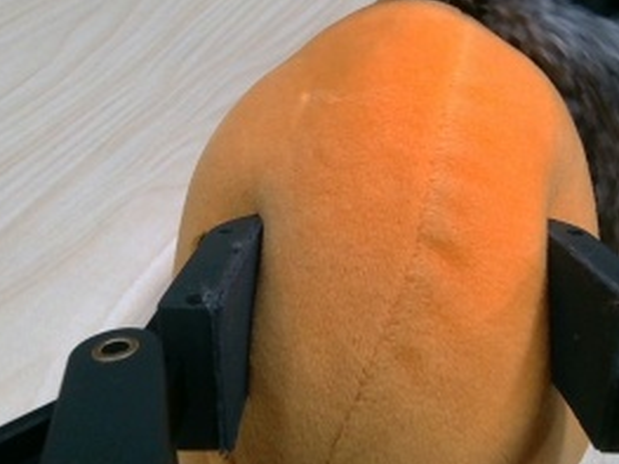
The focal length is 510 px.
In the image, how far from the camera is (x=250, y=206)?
0.100 m

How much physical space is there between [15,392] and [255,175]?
0.125m

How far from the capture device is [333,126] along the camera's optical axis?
0.089 metres

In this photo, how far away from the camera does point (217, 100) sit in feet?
0.890

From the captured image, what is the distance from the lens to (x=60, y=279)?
197mm

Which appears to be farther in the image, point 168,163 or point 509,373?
point 168,163

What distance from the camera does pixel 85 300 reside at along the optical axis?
0.630ft

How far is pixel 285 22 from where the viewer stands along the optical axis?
1.078 ft

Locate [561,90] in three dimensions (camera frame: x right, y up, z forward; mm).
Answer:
(62, 35, 120)

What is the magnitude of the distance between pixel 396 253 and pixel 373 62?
36mm

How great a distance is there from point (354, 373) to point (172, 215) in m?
0.159

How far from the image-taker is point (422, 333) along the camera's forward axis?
0.252 ft

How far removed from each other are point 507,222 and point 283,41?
264mm

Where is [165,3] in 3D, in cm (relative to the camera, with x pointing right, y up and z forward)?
(-9.2, 14.8, 33.3)

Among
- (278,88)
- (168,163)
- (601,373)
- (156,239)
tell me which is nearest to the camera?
(601,373)

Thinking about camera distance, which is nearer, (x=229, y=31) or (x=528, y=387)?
(x=528, y=387)

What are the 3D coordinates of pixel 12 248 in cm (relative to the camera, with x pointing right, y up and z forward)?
(-11.4, -0.6, 20.5)

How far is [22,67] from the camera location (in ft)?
0.918

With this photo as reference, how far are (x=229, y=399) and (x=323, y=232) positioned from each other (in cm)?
2.9

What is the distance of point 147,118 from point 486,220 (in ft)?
0.709

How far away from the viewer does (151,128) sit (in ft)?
0.833

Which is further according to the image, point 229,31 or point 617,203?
point 229,31

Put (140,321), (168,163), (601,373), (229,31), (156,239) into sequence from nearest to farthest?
(601,373)
(140,321)
(156,239)
(168,163)
(229,31)
